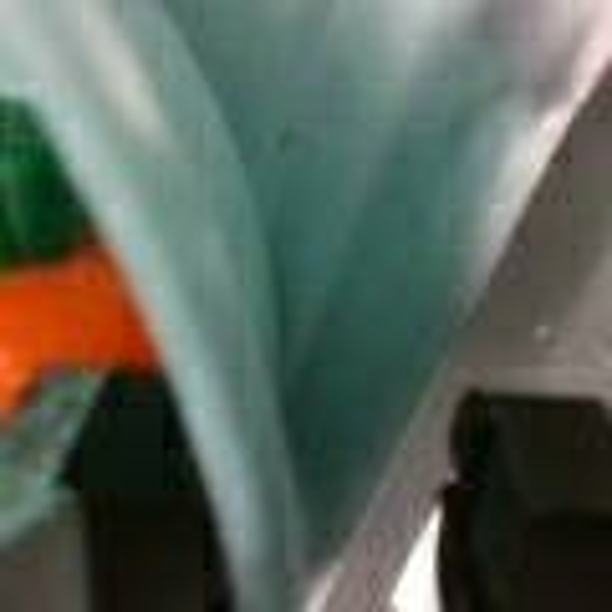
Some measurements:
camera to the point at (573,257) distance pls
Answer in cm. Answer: 14.8
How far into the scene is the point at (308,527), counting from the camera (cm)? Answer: 9.1
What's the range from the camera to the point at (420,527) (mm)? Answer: 178
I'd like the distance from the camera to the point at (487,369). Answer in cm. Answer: 15.8
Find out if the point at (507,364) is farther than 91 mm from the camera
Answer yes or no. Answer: Yes
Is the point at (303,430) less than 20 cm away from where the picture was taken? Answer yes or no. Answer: Yes
